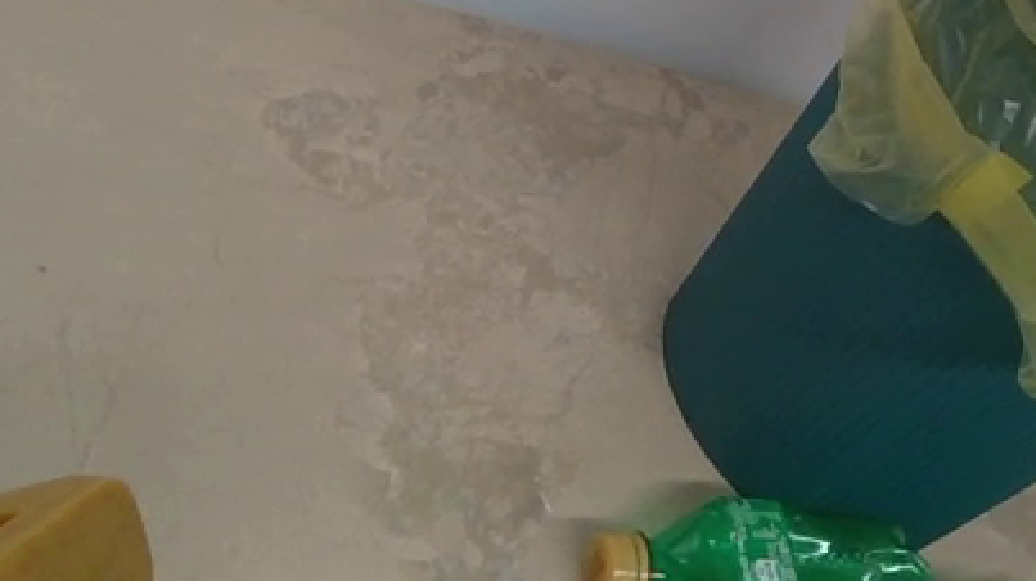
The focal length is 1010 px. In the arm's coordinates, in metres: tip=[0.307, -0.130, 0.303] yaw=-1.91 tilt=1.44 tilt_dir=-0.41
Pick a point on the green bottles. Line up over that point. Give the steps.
Green bottles: pixel (780, 577)
Where the gripper would land: below the picture
Error right in the picture ≈ 0.213 m
Error up in the picture ≈ 0.192 m
Picture right, in the arm's axes = (cos(yaw), sin(yaw)) = (cos(-1.91), sin(-1.91)) = (-0.333, -0.943)
Picture up, in the arm's axes = (-sin(yaw), cos(yaw)) = (0.943, -0.333)
Move = error right · picture right + error up · picture up = 0.213 · (-0.333, -0.943) + 0.192 · (0.943, -0.333) = (0.110, -0.265) m
Goal = tip + move = (0.307, -0.130) + (0.110, -0.265) = (0.417, -0.395) m
Length of the move = √(0.110² + (-0.265)²) = 0.287 m
Already lined up (within 0.02 m)? 0.287 ≥ 0.02, so no
